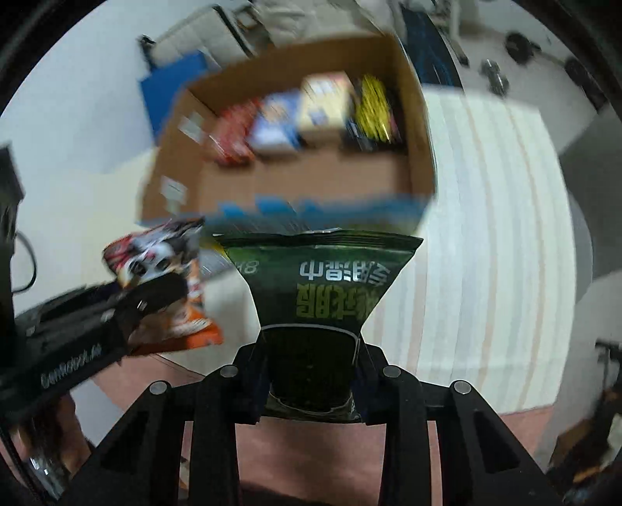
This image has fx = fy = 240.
### Report the depth value at the spot at (x=250, y=413). Report lengths in centimetres. Answer in a sentence.
The range from the camera to the spot at (x=250, y=413) is 6.3 cm.

### Report the depth value at the spot at (x=290, y=432). Report lengths in centimetres. Answer in a sentence.
The range from the camera to the spot at (x=290, y=432) is 29.9 cm.

### Report the depth value at the spot at (x=222, y=357). Report lengths in centimetres. Answer in a sentence.
The range from the camera to the spot at (x=222, y=357) is 34.3 cm.

### Report the depth value at the spot at (x=287, y=429). Report lengths in centimetres. Answer in a sentence.
The range from the camera to the spot at (x=287, y=429) is 30.1 cm.

